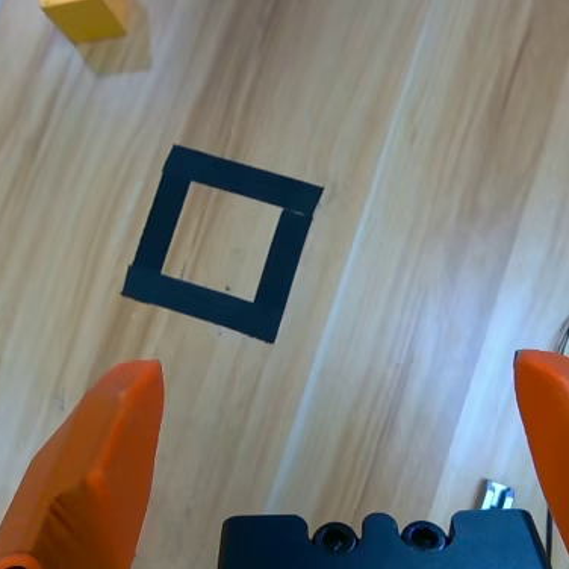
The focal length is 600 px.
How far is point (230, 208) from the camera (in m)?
0.374
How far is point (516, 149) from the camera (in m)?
0.358
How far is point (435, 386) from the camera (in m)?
0.351
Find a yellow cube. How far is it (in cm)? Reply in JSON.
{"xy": [87, 6], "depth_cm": 36.1}
